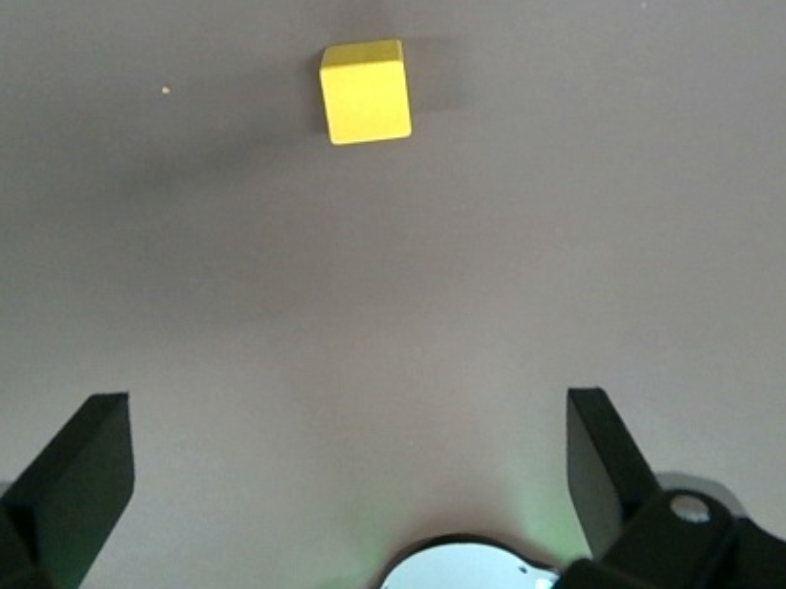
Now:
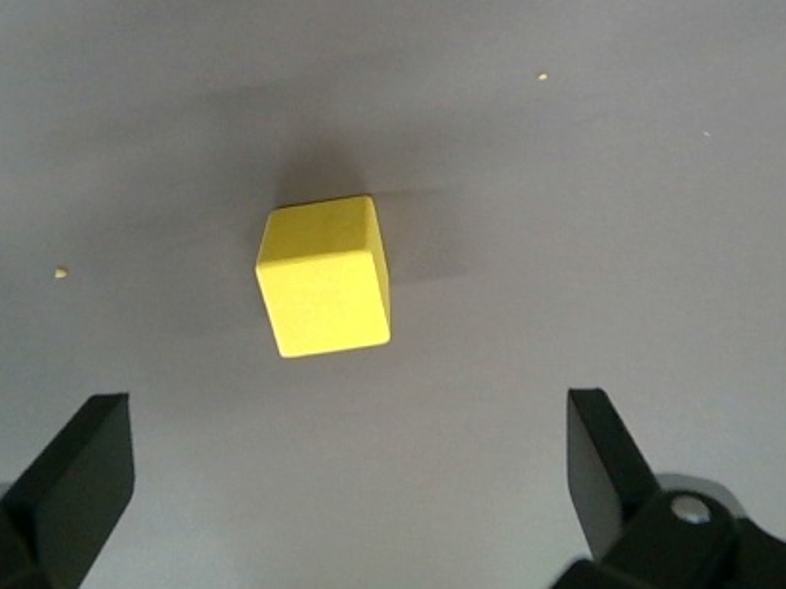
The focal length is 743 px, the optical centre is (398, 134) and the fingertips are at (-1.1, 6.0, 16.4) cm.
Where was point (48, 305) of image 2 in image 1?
[153, 116]
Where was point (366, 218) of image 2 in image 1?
[397, 48]
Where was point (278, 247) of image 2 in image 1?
[335, 62]
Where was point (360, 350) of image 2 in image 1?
[390, 141]
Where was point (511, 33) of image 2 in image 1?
out of view
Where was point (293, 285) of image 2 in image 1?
[344, 88]
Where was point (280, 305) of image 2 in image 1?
[333, 103]
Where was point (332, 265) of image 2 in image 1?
[373, 72]
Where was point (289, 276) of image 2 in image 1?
[341, 79]
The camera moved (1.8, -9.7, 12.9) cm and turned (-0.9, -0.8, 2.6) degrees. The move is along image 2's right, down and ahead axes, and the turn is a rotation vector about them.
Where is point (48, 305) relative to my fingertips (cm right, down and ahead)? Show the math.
In image 1: (153, 116)
Lens distortion: small
Corrected for the turn = (153, 116) rotated by (0.9, 0.8, -2.6) degrees = (164, 115)
Parallax in y = 115 − 305 = -190 px
Pixels from centre = 115 − 134 = -19 px
Depth = (focal length × move down − pixels from centre × move ahead) ÷ parallax = (743 × (-9.7) − (-19) × 12.9) ÷ (-190) = (-7207.1 − (-245.1)) ÷ (-190) = -6962 ÷ (-190) = 36.6 cm
Right of the camera ≈ -17.4 cm
Down from the camera ≈ 8.5 cm
From the fingertips = (right, down, depth) − fingertips = (-17.4, 8.5, 36.6) − (-1.1, 6.0, 16.4) = (-16.3, 2.5, 20.2) cm
Between the fingers? no
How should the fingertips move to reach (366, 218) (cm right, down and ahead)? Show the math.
In image 1: (397, 48)
Lens distortion: small
Corrected for the turn = (397, 48) rotated by (0.9, 0.8, -2.6) degrees = (403, 36)
Parallax in y = 36 − 218 = -182 px
Pixels from centre = 36 − 134 = -98 px
Depth = (focal length × move down − pixels from centre × move ahead) ÷ parallax = (743 × (-9.7) − (-98) × 12.9) ÷ (-182) = (-7207.1 − (-1264.2)) ÷ (-182) = -5942.9 ÷ (-182) = 32.7 cm
Right of the camera = (x − centre x) × depth ÷ focal length = (366 − 398) × 32.7 ÷ 743 = -1.4 cm
Down from the camera = (y − centre y) × depth ÷ focal length = (218 − 134) × 32.7 ÷ 743 = 3.7 cm
From the fingertips = (right, down, depth) − fingertips = (-1.4, 3.7, 32.7) − (-1.1, 6.0, 16.4) = (-0.3, -2.3, 16.3) cm
Between the fingers? no
